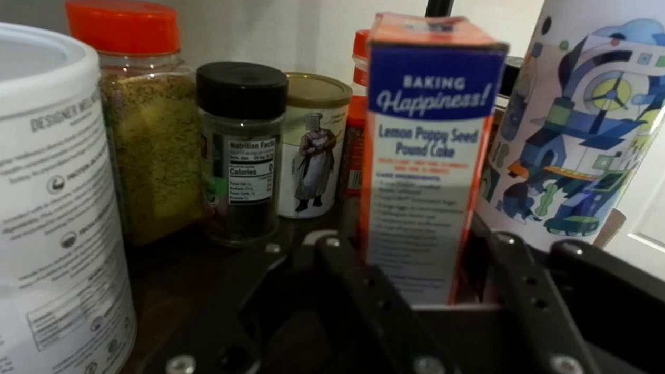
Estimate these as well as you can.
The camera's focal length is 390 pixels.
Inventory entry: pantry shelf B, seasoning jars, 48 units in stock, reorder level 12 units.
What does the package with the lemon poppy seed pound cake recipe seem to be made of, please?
Thin cardboard
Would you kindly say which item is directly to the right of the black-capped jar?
The can picturing a standing figure
How far into the scene is the gold-lidded can seen at (x=315, y=150), counting from the camera? Use m.
0.284
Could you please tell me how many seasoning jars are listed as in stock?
The entry lists 48 units in stock.
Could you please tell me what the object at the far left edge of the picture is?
It is a white cylindrical tub with printed text on its side.
How far into the scene is the black-capped jar seen at (x=241, y=155), counting from the camera? Use m.
0.236
